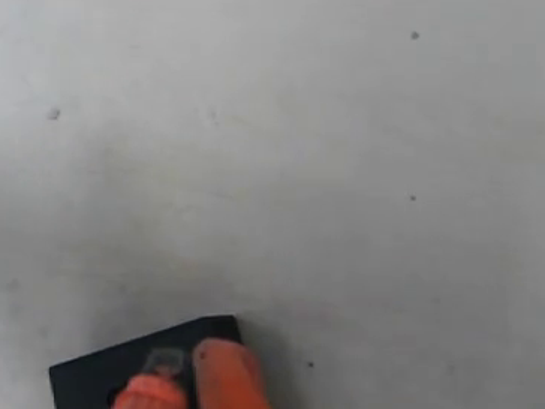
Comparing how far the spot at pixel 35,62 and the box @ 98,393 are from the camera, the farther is the spot at pixel 35,62.
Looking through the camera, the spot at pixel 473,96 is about 203 mm away.
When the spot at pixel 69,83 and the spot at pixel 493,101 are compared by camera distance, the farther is the spot at pixel 69,83.
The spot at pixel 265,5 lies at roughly 226 mm from the camera.
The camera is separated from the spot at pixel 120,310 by 229 mm.
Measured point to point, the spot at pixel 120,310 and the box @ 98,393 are 33 mm apart.
